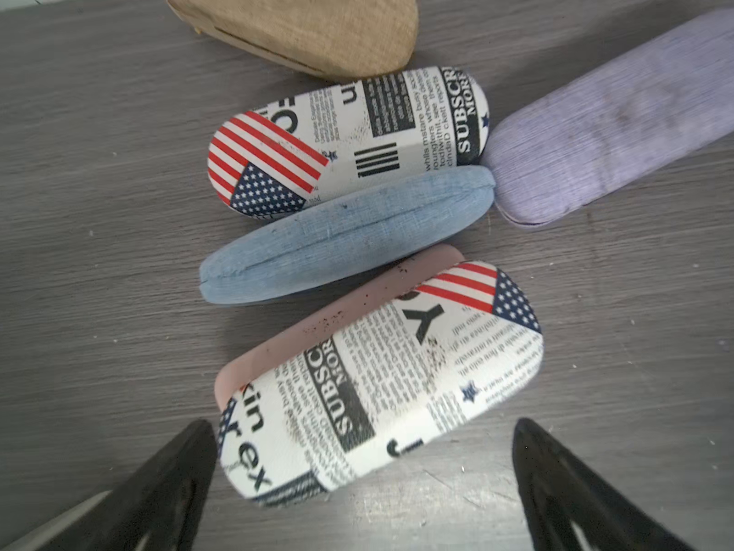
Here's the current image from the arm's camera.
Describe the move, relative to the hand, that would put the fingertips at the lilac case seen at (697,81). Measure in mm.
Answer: 173mm to the right, 96mm up, 115mm forward
